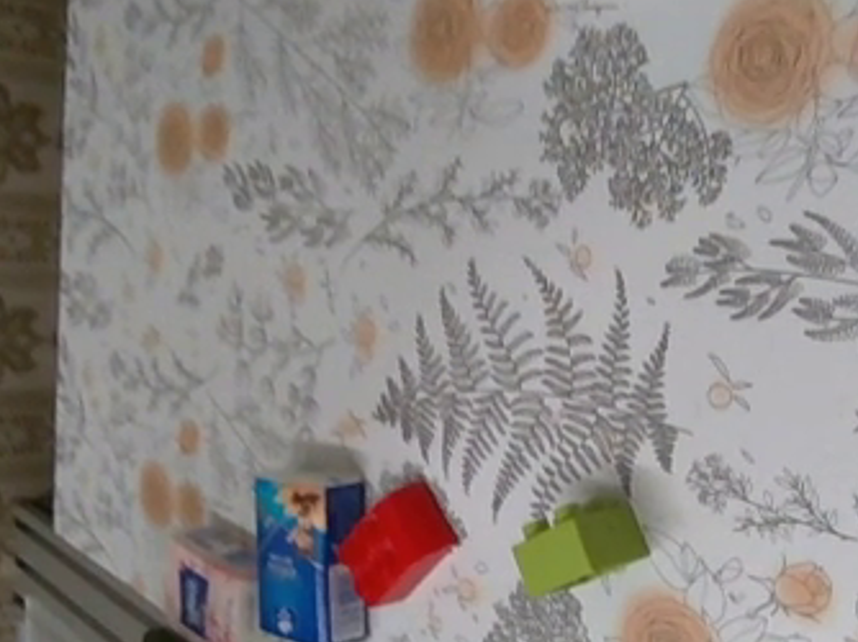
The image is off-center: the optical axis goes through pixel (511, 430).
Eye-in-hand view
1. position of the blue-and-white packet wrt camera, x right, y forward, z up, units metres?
(-0.089, 0.439, -0.055)
